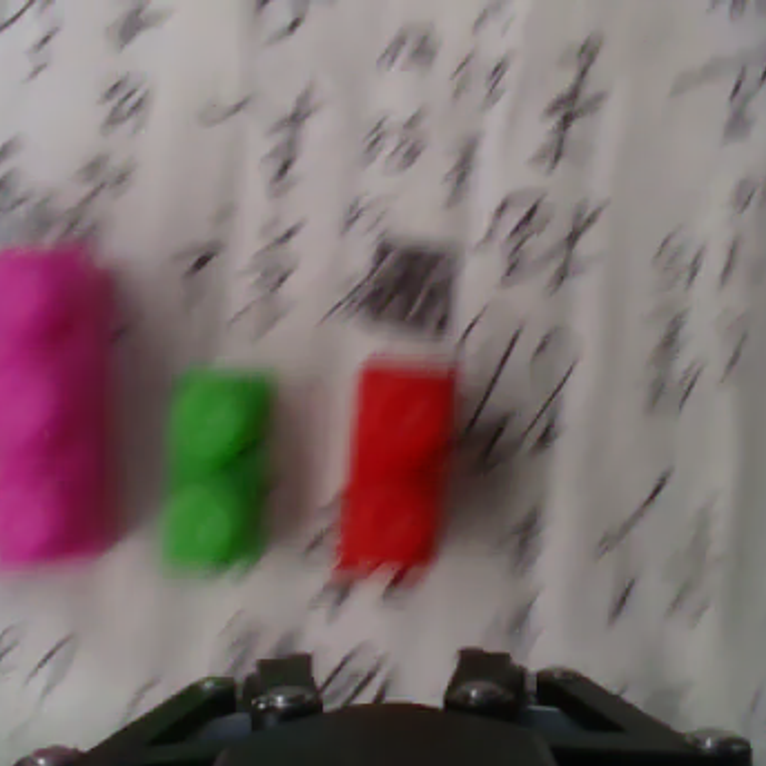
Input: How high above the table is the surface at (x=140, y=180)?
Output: Relative to the table, the height of the surface at (x=140, y=180) is 0 millimeters.
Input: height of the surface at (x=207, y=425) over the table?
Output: Relative to the table, the height of the surface at (x=207, y=425) is 35 millimeters.
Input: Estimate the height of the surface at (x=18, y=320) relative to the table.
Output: Relative to the table, the height of the surface at (x=18, y=320) is 52 millimeters.
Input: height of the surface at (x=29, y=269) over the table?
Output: Measured up from the table, the surface at (x=29, y=269) is at 57 millimeters.
